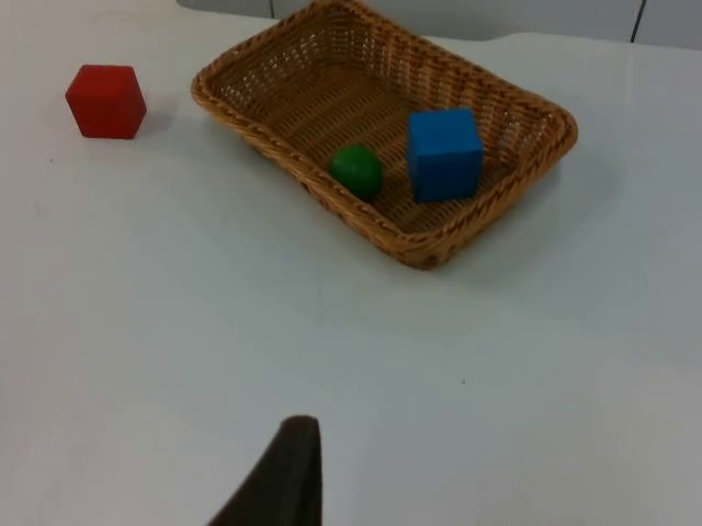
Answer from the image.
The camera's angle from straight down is 41 deg.
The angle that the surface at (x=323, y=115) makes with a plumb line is 89 deg.
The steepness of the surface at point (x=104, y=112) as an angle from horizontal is 90 deg.
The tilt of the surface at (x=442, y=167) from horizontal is 88 deg.
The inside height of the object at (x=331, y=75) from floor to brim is 52 mm.
